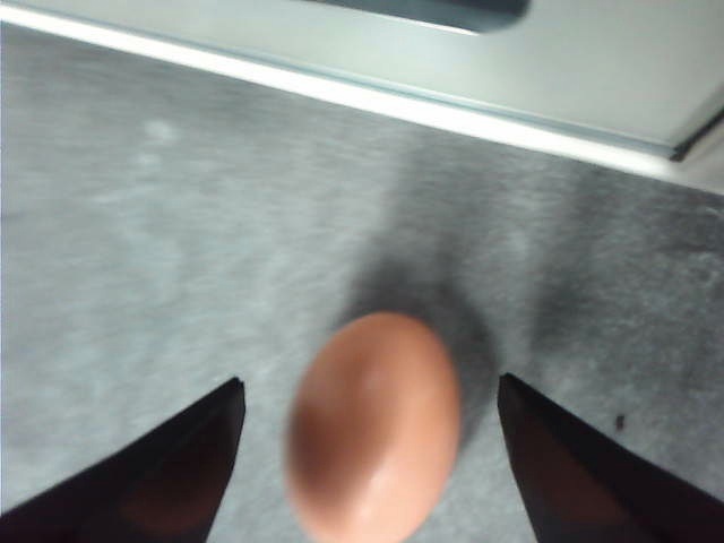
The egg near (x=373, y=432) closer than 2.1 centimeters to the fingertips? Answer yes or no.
Yes
